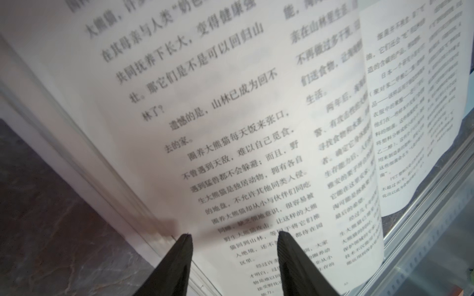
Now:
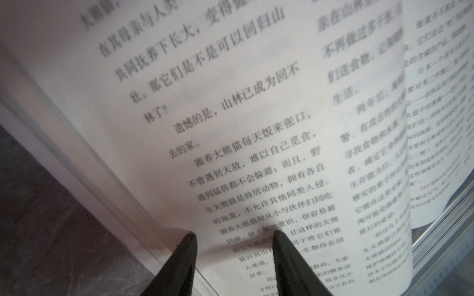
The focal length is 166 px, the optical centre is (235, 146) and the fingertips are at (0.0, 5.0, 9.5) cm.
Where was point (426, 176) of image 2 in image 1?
[394, 167]
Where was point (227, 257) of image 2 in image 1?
[219, 245]
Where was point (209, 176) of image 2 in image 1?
[201, 169]
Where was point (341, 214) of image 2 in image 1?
[319, 201]
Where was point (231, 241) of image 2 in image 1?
[222, 230]
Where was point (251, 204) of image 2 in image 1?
[239, 194]
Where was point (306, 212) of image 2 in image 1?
[289, 201]
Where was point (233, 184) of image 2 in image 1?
[223, 176]
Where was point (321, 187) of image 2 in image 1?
[301, 177]
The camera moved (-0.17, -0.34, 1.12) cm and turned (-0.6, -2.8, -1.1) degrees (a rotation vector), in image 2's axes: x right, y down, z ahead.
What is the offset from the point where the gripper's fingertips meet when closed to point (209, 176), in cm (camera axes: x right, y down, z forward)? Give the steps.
In image 1: (201, 169)
Lens distortion: small, but non-square pixels can throw off triangulation
Depth by eye: about 8.0 cm
Right of the camera = (x - centre x) * depth / focal length = (209 - 235) * 8.0 / 166 = -1.3 cm
Down from the camera = (y - centre y) * depth / focal length = (176 - 146) * 8.0 / 166 = 1.4 cm
From the fingertips = (right, down, depth) - fingertips = (-1.3, 1.4, 8.0) - (0.0, 5.0, 9.5) = (-1.3, -3.6, -1.5) cm
Between the fingers? no
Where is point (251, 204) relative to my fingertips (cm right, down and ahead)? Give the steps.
In image 1: (239, 194)
Lens distortion: small
Without the rotation = (239, 194) rotated by (0.6, 2.8, 1.1) degrees = (246, 192)
Parallax in y = 192 - 204 = -12 px
Pixels from centre = 192 - 146 = 46 px
Depth = (focal length * move down - pixels from centre * move ahead) / parallax = (166 * (-0.34) - 46 * 1.12) / (-12) = (-56.44 - 51.52) / (-12) = -107.96 / (-12) = 9.0 cm
Right of the camera: about 0.8 cm
Down from the camera: about 2.9 cm
From the fingertips = (right, down, depth) - fingertips = (0.8, 2.9, 9.0) - (0.0, 5.0, 9.5) = (0.8, -2.1, -0.5) cm
Between the fingers? no
